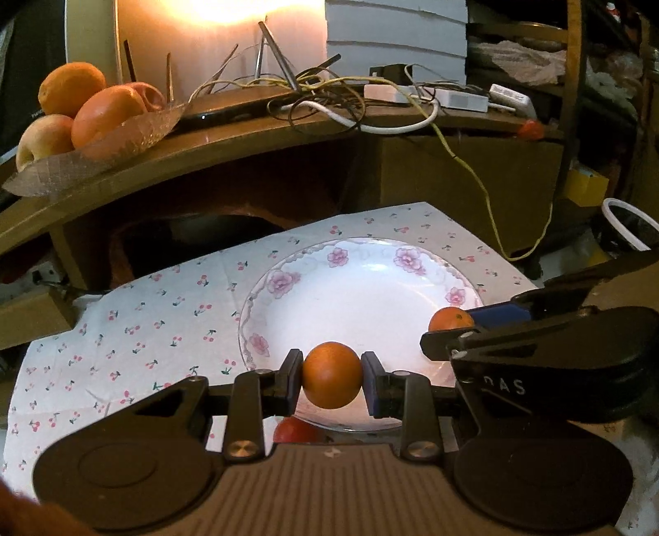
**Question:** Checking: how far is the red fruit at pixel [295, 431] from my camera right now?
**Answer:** around 165mm

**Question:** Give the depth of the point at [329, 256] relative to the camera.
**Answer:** around 282mm

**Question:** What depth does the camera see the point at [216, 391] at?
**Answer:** around 93mm

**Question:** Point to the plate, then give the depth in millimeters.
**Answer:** [349, 289], 272mm

